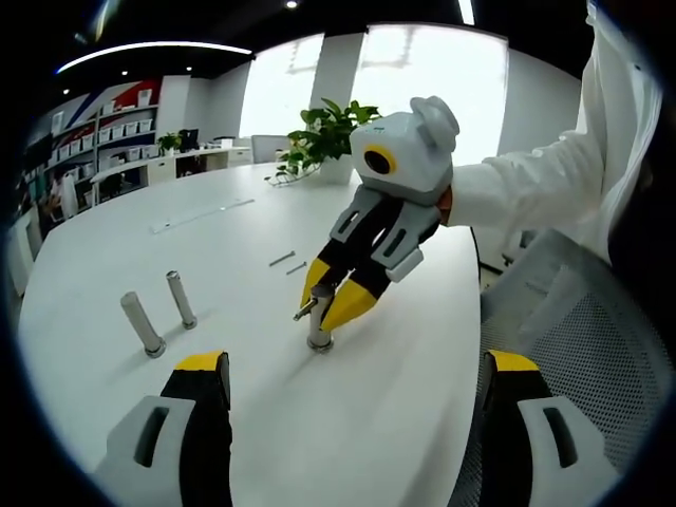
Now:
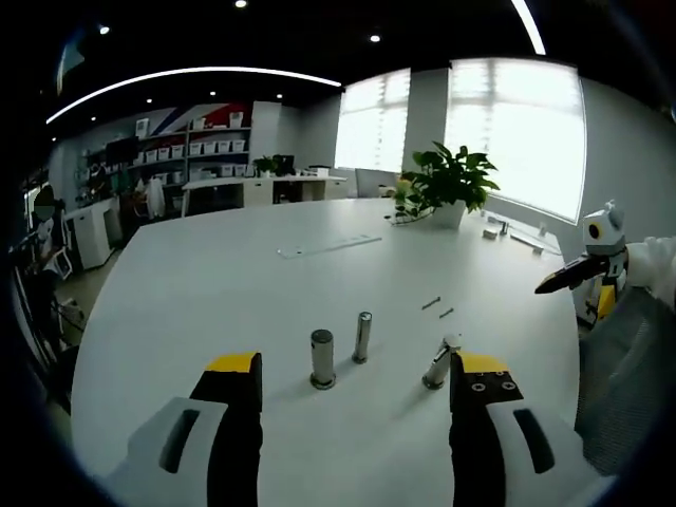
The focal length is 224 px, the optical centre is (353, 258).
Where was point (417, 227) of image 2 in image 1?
[301, 186]
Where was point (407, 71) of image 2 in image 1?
[320, 36]
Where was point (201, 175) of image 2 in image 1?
[110, 164]
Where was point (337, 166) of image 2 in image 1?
[242, 135]
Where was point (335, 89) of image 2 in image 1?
[245, 57]
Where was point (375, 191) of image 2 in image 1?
[272, 156]
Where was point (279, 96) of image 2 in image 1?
[189, 69]
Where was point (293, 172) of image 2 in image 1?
[197, 147]
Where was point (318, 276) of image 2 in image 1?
[177, 245]
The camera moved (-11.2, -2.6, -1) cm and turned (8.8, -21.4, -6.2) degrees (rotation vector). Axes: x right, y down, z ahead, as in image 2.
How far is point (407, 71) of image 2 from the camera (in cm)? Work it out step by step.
In image 1: (320, 36)
Lens distortion: too large to triangulate
Depth ≈ 252.1 cm
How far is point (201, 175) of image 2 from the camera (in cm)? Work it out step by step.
In image 1: (110, 164)
Lens distortion: too large to triangulate
Depth ≈ 373.3 cm
